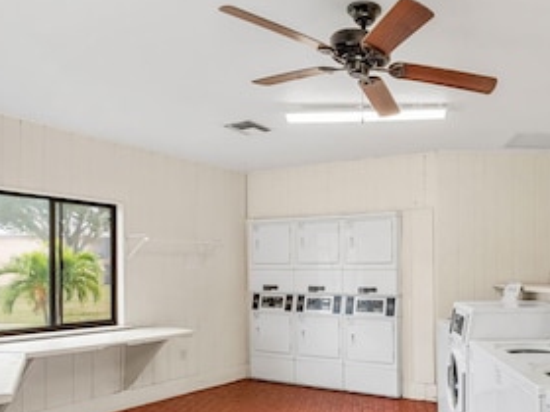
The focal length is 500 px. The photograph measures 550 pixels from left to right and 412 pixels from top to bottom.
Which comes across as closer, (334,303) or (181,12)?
(181,12)

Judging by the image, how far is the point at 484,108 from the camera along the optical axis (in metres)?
3.64

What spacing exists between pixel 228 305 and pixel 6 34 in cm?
369

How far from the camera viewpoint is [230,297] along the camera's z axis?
242 inches

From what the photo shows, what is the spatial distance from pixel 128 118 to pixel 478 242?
332 cm

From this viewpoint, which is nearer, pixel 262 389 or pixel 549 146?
pixel 549 146

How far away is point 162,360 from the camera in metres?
5.40

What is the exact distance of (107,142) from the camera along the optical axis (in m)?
5.31

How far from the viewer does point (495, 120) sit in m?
3.87

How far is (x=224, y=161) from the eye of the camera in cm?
591

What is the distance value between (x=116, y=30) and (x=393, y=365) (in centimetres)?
374

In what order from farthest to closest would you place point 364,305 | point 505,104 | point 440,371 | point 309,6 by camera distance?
point 364,305, point 440,371, point 505,104, point 309,6

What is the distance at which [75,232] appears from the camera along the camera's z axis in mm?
5164

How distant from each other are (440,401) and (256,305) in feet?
8.90

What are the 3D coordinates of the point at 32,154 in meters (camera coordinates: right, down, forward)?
(-1.90, -0.37, 4.85)

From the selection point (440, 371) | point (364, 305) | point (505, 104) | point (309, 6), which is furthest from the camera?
point (364, 305)

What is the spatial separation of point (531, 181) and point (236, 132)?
9.51 ft

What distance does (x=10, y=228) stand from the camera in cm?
482

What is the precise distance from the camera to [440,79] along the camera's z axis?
244 centimetres

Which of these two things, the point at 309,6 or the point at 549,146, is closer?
the point at 309,6

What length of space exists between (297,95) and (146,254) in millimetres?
2611

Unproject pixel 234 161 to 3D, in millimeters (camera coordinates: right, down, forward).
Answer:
(-358, -443, 5877)

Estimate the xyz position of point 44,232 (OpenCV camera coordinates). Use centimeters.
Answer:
(-191, 29, 499)
